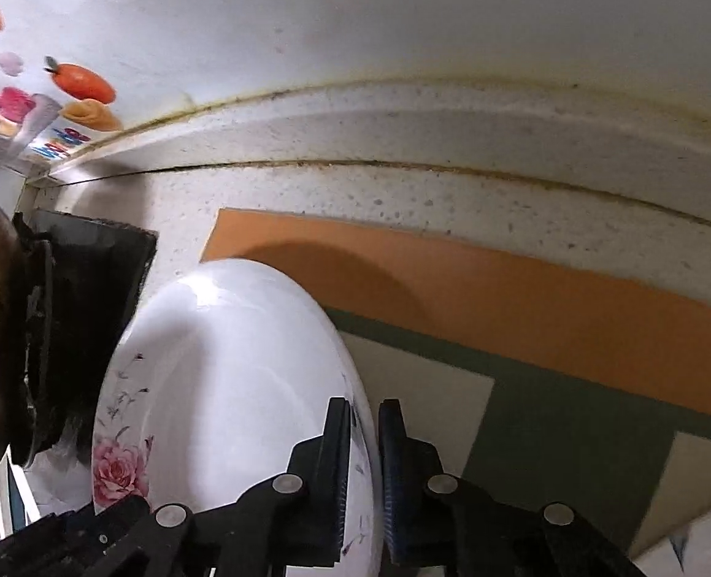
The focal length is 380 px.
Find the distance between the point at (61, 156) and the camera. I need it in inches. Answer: 14.9 inches.
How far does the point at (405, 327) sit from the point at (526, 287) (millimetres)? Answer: 50 millimetres.
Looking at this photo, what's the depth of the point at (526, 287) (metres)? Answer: 0.132 metres.
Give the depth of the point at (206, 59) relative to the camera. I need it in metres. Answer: 0.143 metres.
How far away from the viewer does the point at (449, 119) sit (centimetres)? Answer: 12.6 centimetres.
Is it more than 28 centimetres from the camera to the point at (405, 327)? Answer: No.
